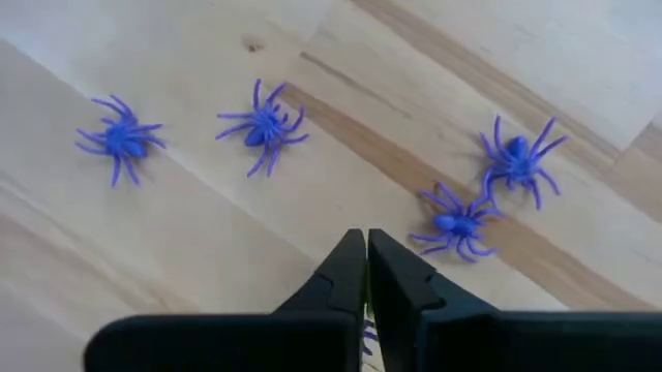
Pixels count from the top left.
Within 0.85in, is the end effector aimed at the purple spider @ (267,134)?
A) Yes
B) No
B)

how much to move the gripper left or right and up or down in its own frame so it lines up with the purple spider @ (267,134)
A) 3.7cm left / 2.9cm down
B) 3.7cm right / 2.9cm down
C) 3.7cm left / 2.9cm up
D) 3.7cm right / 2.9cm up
C)

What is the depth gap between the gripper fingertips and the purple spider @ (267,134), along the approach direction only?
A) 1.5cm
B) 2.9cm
B)

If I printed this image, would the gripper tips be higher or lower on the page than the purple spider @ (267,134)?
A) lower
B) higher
A)

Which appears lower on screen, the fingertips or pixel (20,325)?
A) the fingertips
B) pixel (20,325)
B)

